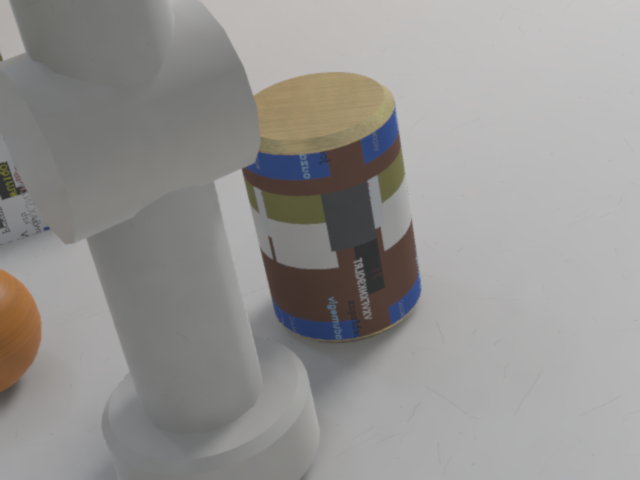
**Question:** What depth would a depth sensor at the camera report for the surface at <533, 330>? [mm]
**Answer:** approx. 531 millimeters

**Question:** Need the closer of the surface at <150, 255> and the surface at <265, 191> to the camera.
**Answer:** the surface at <150, 255>

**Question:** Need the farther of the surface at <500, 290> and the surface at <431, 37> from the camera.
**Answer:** the surface at <431, 37>

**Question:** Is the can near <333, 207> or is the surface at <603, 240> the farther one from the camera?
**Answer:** the surface at <603, 240>

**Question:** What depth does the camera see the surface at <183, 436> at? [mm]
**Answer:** approx. 456 millimeters

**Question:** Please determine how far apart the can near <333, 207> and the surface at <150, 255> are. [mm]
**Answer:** approx. 115 millimeters

